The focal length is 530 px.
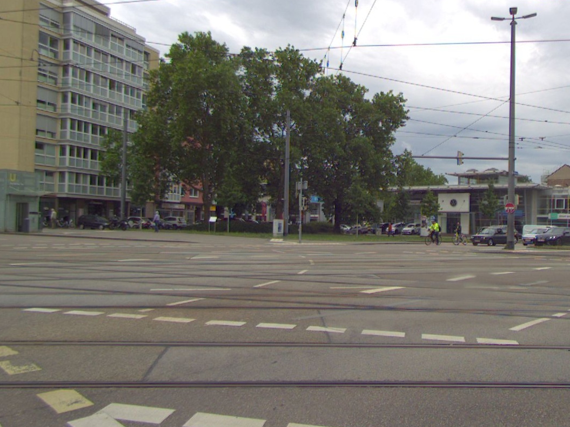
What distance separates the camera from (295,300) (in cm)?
861

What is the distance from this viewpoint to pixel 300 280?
11.5m

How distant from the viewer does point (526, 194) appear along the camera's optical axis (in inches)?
3016

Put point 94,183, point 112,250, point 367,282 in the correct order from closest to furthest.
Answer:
point 367,282 < point 112,250 < point 94,183

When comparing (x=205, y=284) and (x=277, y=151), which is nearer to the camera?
(x=205, y=284)

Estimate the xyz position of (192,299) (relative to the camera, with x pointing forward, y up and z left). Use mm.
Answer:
(8563, -1310, 1448)

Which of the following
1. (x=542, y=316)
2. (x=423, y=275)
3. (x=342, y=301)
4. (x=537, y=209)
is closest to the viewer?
(x=542, y=316)

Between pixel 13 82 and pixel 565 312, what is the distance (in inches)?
2273

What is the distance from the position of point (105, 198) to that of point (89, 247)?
45975 mm

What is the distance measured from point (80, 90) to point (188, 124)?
13.4m

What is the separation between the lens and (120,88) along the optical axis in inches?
2560

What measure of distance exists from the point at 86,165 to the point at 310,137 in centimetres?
2512

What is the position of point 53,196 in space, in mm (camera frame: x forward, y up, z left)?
(58545, 1716, 24284)

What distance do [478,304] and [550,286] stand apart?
3675 millimetres

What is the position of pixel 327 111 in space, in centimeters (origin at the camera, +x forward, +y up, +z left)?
(5617, 1037, -460)

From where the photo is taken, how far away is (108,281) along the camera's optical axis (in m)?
10.8

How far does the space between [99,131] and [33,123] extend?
6.33 meters

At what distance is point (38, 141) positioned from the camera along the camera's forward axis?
5978 cm

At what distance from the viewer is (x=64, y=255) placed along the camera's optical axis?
17158 millimetres

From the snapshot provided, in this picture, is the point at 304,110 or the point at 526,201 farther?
the point at 526,201

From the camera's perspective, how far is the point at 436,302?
8708 millimetres

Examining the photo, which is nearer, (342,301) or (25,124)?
(342,301)

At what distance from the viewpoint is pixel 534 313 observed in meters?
7.60
